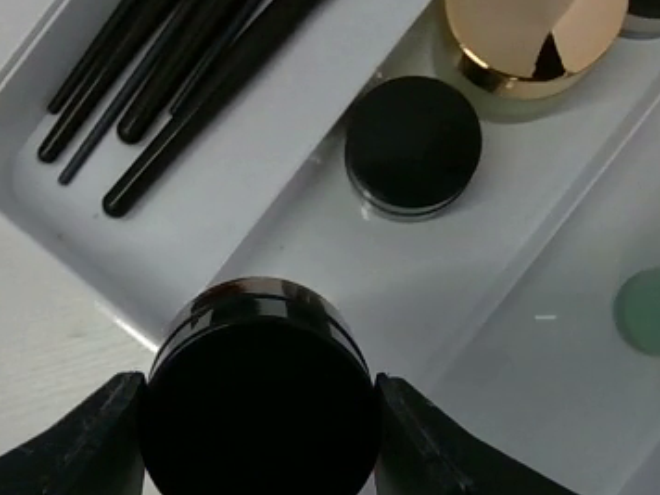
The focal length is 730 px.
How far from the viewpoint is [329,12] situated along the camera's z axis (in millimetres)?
285

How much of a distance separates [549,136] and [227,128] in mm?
120

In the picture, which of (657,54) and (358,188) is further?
(657,54)

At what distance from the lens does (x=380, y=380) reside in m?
0.14

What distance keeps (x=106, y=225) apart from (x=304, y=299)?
0.507 feet

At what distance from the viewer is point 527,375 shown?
10.56 inches

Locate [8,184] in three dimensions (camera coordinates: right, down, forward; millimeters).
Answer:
(-126, -25, 277)

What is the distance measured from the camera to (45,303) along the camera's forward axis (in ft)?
0.92

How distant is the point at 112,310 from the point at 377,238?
3.94 inches

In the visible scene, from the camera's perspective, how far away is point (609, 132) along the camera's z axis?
0.910 feet

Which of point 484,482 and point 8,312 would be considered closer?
point 484,482

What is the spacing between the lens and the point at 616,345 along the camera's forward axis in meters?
0.27

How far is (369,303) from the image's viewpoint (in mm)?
273

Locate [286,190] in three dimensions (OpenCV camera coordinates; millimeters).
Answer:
(-16, -21, 267)

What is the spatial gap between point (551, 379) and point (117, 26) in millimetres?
209

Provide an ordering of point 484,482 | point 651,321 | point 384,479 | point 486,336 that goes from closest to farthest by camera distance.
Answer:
point 484,482, point 384,479, point 651,321, point 486,336

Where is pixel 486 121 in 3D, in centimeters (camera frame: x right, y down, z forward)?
(5.7, -4.6, 27.9)

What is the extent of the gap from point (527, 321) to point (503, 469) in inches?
7.22

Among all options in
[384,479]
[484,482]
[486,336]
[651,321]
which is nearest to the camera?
[484,482]

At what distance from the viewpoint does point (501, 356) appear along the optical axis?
26.9cm

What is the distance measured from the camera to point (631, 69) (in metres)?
0.28

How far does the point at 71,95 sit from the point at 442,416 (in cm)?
22.1
